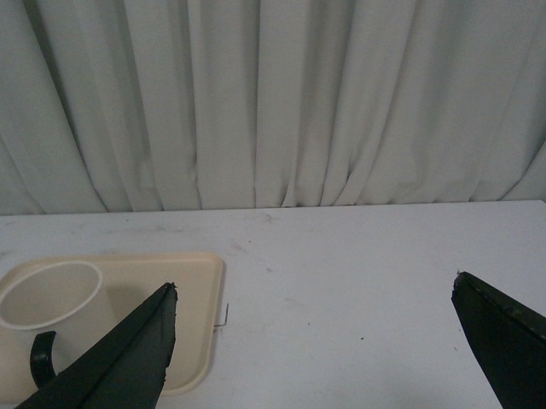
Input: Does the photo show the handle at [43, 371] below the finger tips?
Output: Yes
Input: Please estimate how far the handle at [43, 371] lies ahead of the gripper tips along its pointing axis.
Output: 4.1 inches
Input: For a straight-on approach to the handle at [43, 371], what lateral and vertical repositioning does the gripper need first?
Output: Left: 8.1 inches, down: 7.7 inches
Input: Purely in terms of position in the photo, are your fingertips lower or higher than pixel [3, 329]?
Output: Higher
